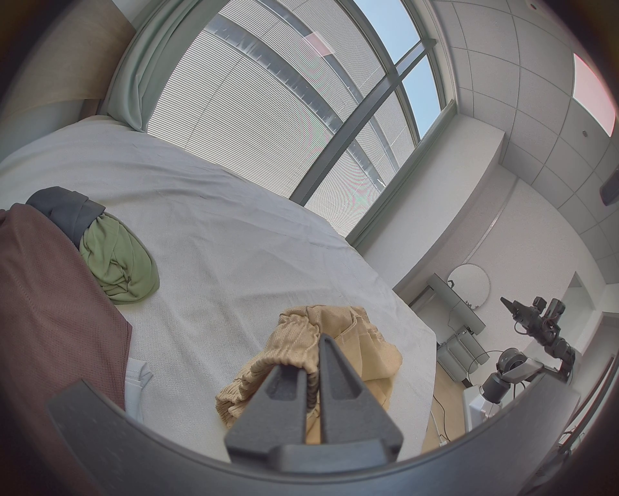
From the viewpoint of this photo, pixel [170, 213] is 30.6 centimeters away.
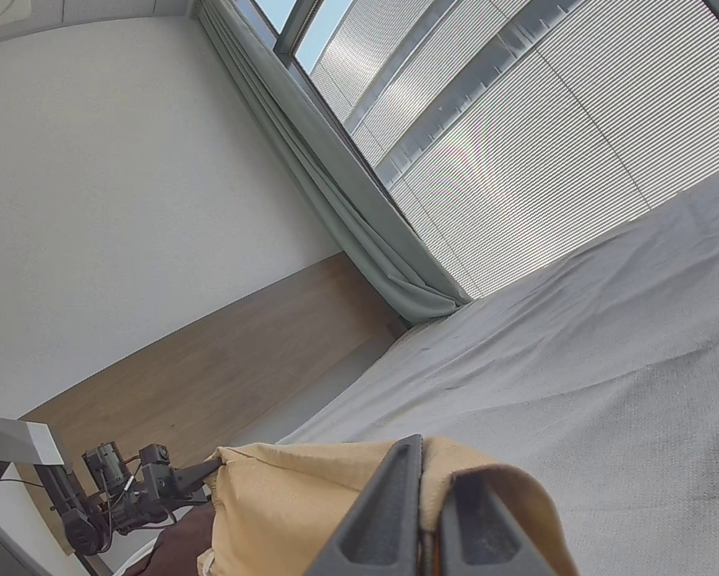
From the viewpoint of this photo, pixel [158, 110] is 135.1 centimeters away.
